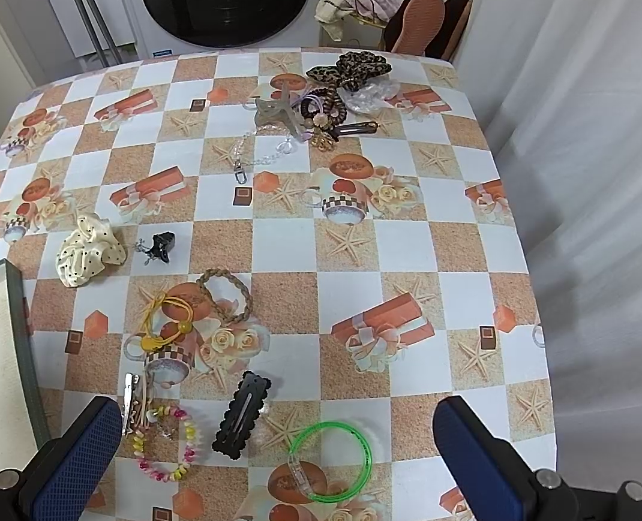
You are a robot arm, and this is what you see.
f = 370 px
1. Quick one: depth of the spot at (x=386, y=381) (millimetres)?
337 millimetres
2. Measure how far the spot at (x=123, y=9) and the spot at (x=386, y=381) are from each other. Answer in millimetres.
1218 millimetres
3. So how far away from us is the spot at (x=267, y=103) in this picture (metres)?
0.450 metres
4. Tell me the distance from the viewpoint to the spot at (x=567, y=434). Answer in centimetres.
50.1 centimetres
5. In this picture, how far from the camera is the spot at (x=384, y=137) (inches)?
18.5 inches
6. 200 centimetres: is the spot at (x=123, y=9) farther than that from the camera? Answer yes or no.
no
